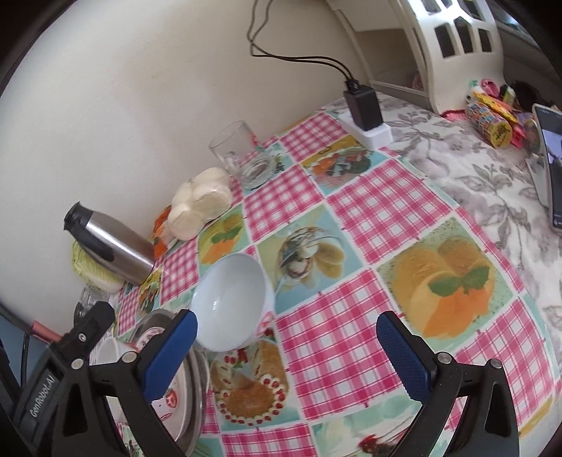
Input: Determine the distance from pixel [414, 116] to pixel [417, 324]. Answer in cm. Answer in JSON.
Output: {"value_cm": 35.5}
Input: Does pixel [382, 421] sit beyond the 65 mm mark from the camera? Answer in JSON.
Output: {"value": true}
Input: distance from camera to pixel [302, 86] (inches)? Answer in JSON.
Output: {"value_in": 17.2}
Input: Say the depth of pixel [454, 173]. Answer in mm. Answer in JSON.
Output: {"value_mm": 204}
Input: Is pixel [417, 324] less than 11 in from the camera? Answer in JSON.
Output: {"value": true}
